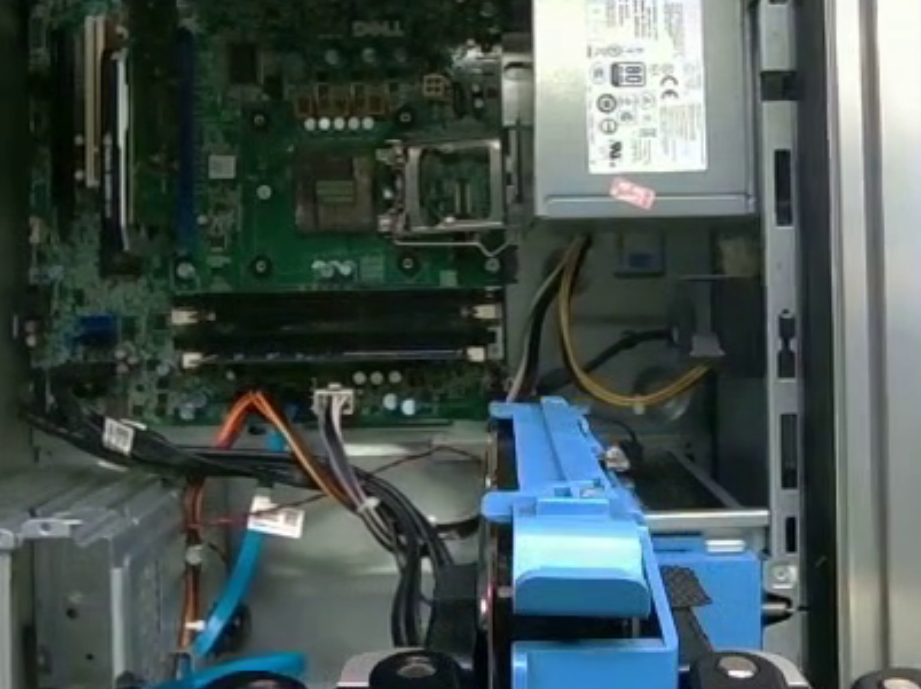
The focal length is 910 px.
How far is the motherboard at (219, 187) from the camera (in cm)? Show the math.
Actual size ~ 24.5 cm
Opposite edges: (30, 185), (509, 192)
Size in pixels = sqrt((509 - 30)**2 + (192 - 185)**2) = 479 px
Depth = focal length * actual size / size in pixels = 910 * 24.5 / 479 = 46.5 cm
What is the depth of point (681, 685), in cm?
12.1
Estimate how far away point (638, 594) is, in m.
0.122
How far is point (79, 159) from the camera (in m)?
0.458
